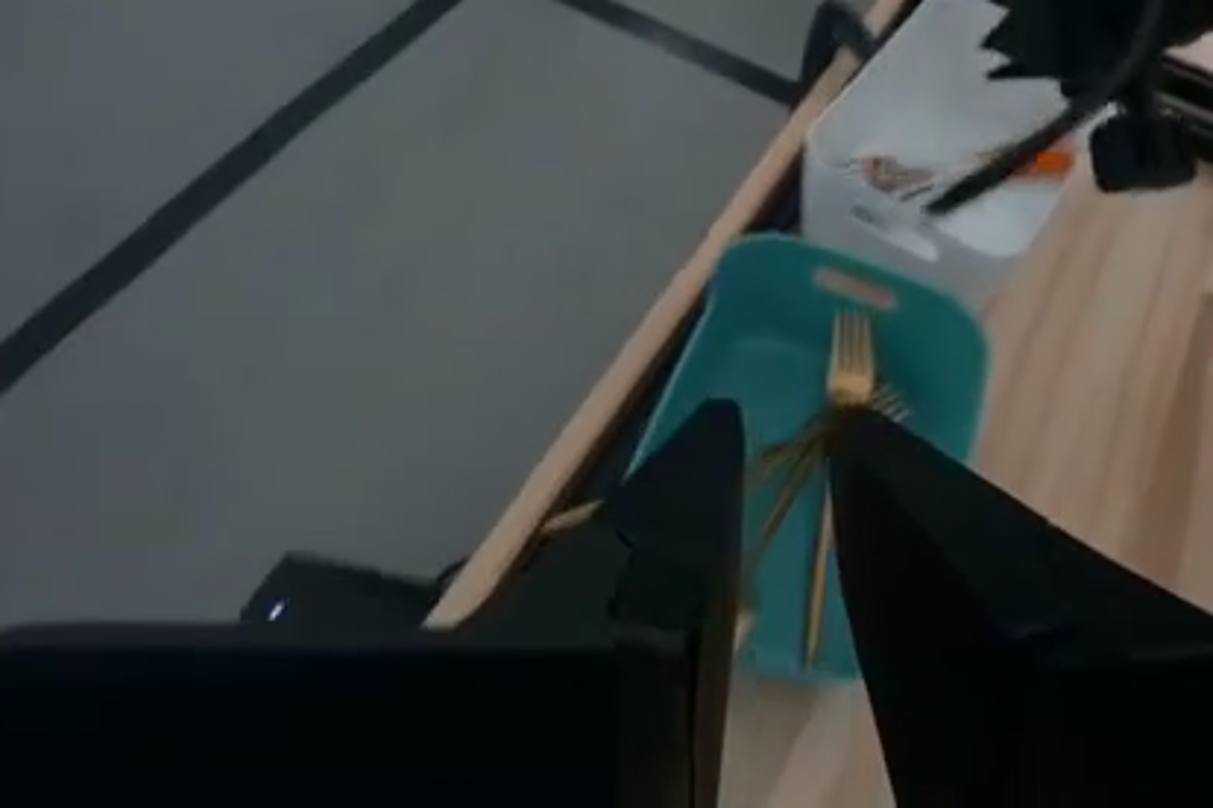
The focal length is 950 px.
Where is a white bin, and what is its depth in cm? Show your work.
Location: (921, 109)
Edge pixels: (851, 86), (1043, 219)
Apparent size = √((1043 − 851)² + (219 − 86)²) = 234 px
Physical size ≈ 15.3 cm
Distance = focal length × physical size / apparent size = 950 × 15.3 / 234 = 62.1 cm
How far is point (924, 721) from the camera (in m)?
0.077
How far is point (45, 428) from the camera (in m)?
1.304
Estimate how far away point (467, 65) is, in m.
1.808
